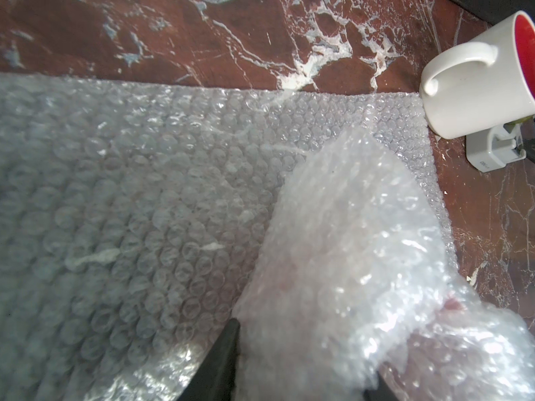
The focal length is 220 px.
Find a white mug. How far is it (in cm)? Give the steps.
Position in the image: (485, 82)
Endpoints: (471, 40), (498, 124)
Size in pixels = √((498 - 471)² + (124 - 40)²) = 88 px
True size ≈ 8.4 cm
Depth = focal length × true size / size in pixels = 220 × 8.4 / 88 = 21.0 cm
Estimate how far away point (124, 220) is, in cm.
11.3
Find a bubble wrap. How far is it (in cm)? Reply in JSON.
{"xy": [123, 181], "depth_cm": 11.4}
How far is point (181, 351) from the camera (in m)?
0.119
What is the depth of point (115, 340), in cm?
10.6
